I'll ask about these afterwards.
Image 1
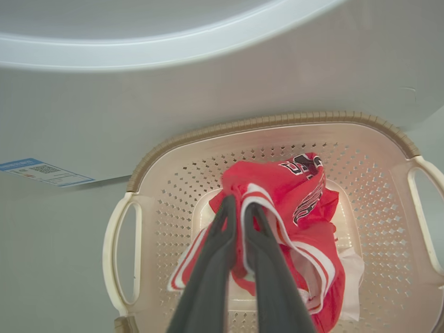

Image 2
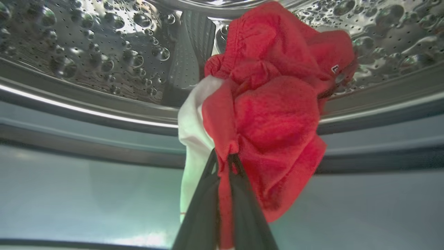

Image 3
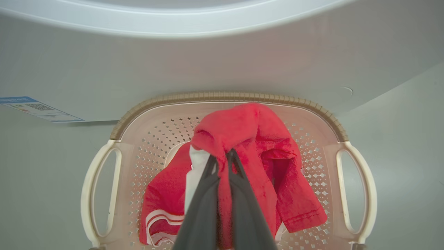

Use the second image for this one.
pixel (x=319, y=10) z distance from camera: 25.2 centimetres.
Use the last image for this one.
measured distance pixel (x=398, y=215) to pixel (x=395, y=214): 1.2 centimetres.
